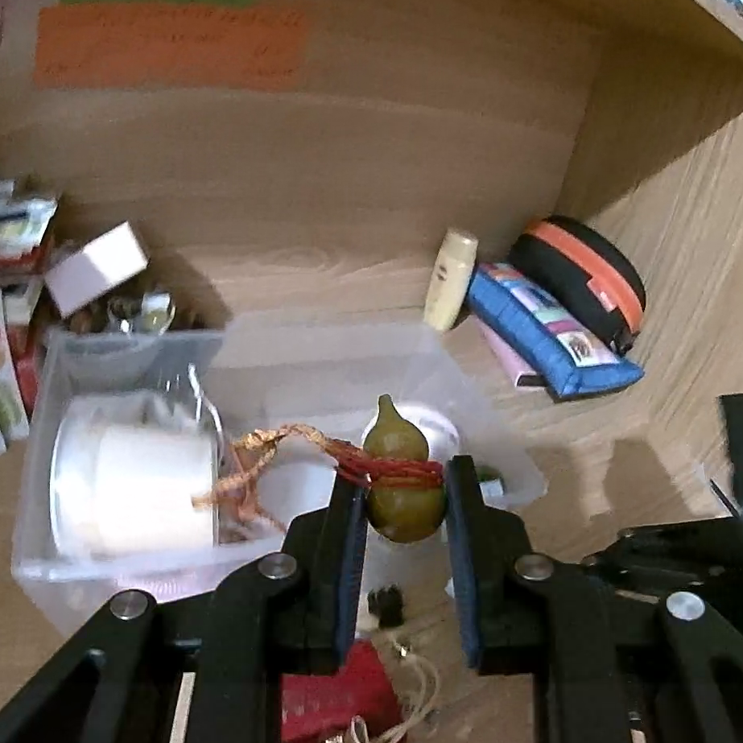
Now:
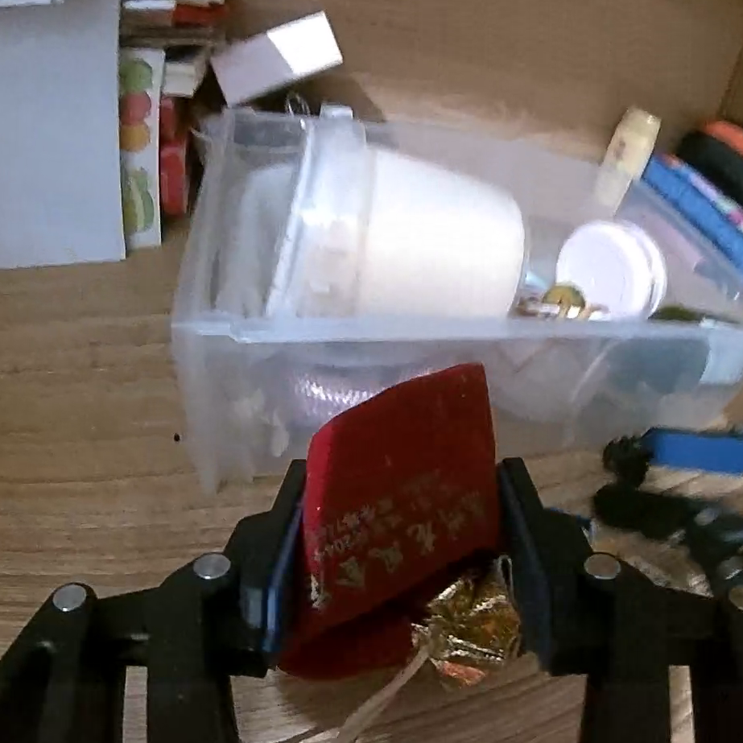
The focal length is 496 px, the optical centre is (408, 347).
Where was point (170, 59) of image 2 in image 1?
[6, 294]
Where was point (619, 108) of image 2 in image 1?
[441, 229]
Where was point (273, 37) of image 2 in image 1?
[89, 252]
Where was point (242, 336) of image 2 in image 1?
[50, 575]
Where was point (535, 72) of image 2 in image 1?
[350, 214]
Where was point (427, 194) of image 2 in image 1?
[140, 475]
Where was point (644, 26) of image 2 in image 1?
[461, 143]
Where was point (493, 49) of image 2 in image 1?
[303, 202]
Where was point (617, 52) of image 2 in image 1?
[433, 175]
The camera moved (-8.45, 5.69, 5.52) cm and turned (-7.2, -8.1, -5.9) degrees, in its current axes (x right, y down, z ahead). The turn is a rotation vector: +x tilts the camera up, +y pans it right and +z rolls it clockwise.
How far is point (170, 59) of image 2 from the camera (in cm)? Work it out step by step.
Same point in image 1: (6, 294)
Lens distortion: too large to triangulate
Depth: about 19.3 cm
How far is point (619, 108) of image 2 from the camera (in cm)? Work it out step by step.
Same point in image 1: (441, 229)
Lens distortion: too large to triangulate
Depth: about 40.6 cm
